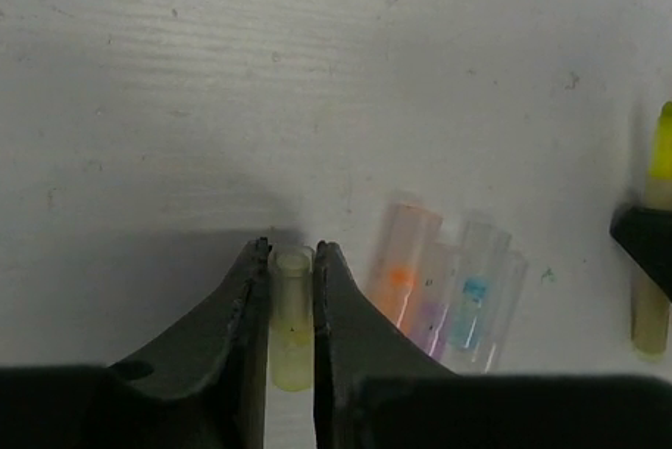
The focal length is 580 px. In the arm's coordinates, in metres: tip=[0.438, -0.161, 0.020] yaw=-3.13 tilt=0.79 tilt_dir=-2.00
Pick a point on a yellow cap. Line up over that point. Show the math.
Yellow cap: at (290, 305)
Going straight down, the gripper lands at: (299, 249)
Gap right in the image ~ -0.005 m
Gap up in the image ~ -0.011 m
Image right, in the arm's axes = (cos(yaw), sin(yaw)) = (cos(-3.13), sin(-3.13)) = (-1.000, -0.012)
Image up, in the arm's axes = (-sin(yaw), cos(yaw)) = (0.012, -1.000)
Move = gap right * image right + gap up * image up = -0.005 * (-1.000, -0.012) + (-0.011) * (0.012, -1.000) = (0.005, 0.011) m
Goal = tip + move = (0.438, -0.161) + (0.005, 0.011) = (0.443, -0.150) m
Length of the move = sqrt(0.005**2 + 0.011**2) = 0.012 m
Already lined up (within 0.02 m)? 0.012 < 0.02, so yes
